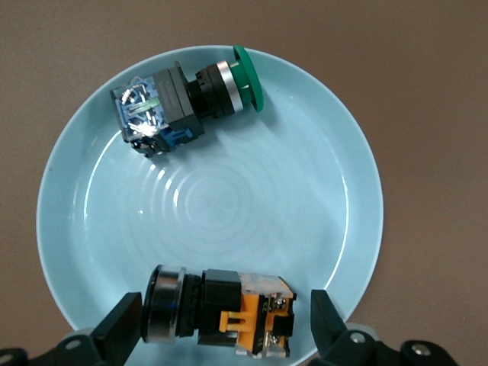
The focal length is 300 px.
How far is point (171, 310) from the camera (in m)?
0.126
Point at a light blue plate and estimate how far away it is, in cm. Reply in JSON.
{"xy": [229, 206], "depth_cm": 17.3}
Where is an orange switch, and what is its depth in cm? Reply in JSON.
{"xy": [224, 315], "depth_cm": 12.5}
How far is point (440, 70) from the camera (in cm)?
19.0
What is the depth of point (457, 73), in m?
0.189
